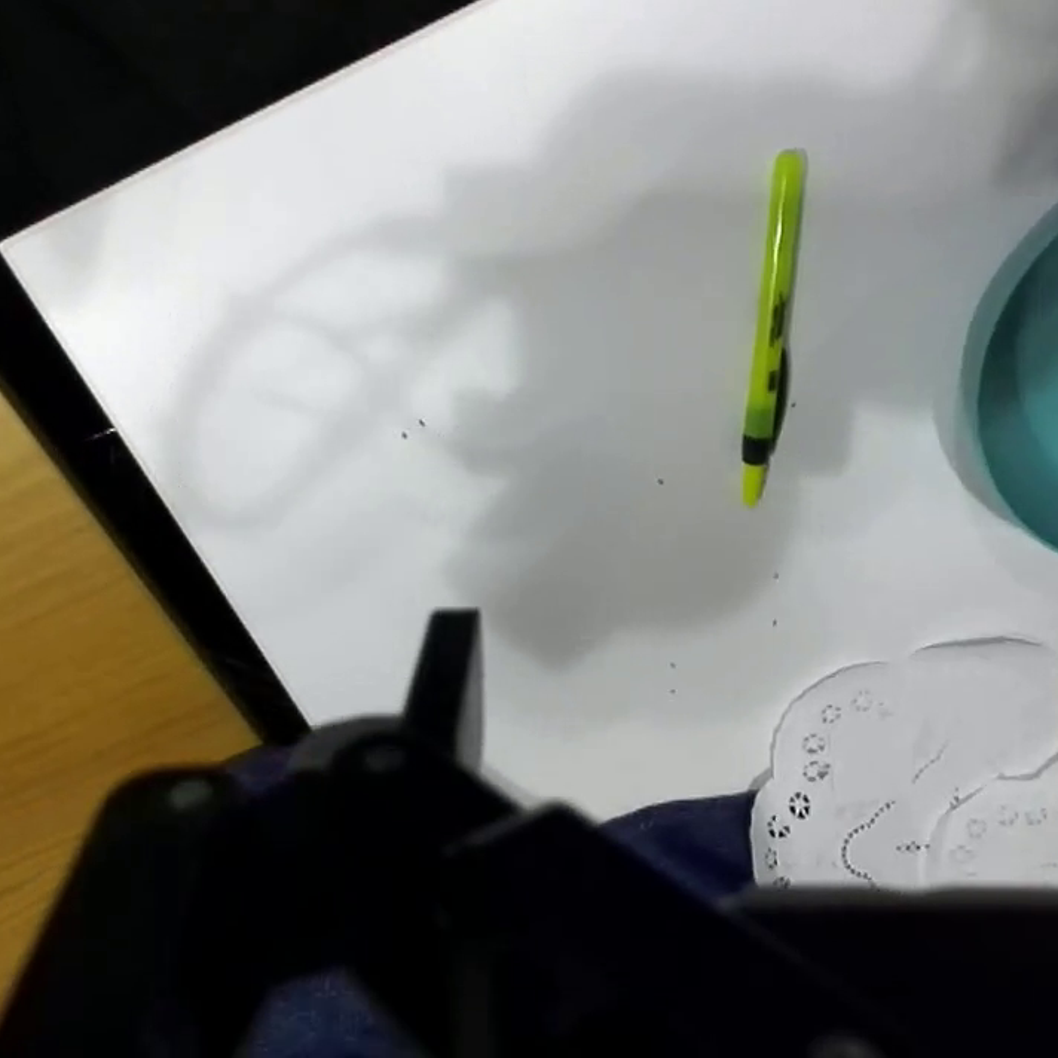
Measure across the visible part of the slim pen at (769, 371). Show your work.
Actual size ≈ 15.7 cm
Opposite edges: (754, 505), (794, 150)
Size in the image = √((794 − 754)² + (505 − 150)²) = 357 px
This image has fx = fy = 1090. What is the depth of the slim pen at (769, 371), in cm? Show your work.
Depth = focal length × actual size / size in the image = 1090 × 15.7 / 357 = 47.9 cm
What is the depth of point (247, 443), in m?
0.497
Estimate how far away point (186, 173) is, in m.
0.453
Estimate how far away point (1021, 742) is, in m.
0.565
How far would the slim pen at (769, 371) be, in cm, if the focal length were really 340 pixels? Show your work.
Depth = focal length × actual size / size in the image = 340 × 15.7 / 357 = 15.0 cm
